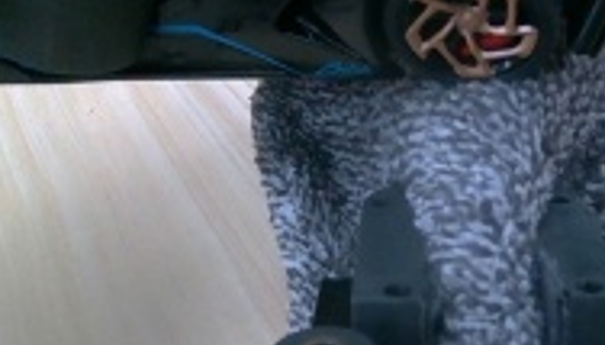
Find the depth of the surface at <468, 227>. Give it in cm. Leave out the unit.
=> 8.5
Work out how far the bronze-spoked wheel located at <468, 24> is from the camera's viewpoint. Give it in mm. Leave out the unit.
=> 94
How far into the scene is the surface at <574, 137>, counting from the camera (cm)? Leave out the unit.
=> 10.0
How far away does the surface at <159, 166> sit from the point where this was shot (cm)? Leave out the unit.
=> 25.3
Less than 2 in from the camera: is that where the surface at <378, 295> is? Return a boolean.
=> False
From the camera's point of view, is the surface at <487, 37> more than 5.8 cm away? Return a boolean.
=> True
